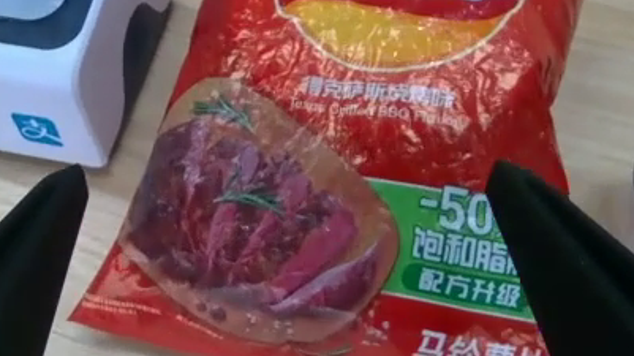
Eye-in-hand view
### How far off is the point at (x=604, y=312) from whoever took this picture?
About 8.7cm

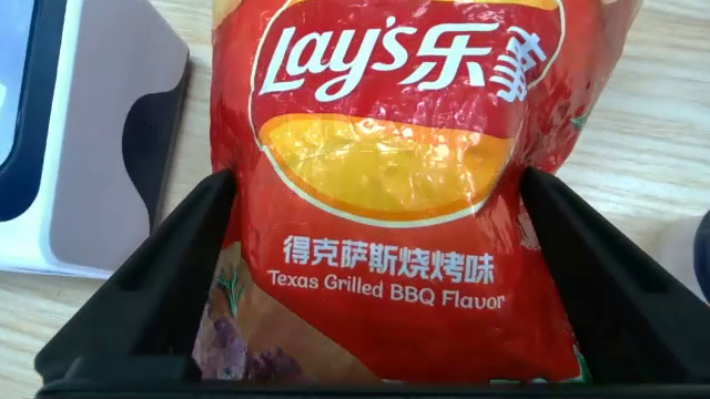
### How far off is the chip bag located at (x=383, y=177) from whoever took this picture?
About 8.6cm

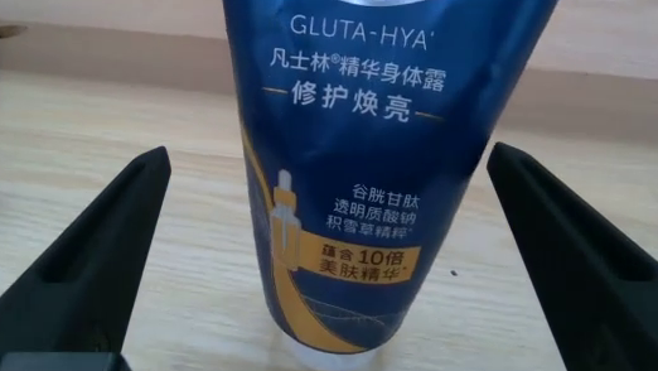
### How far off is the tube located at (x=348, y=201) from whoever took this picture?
About 11.5cm

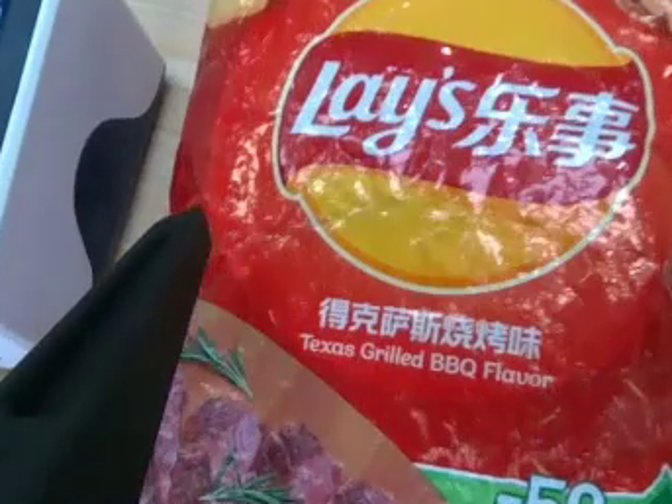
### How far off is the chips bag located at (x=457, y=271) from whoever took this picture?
About 13.5cm

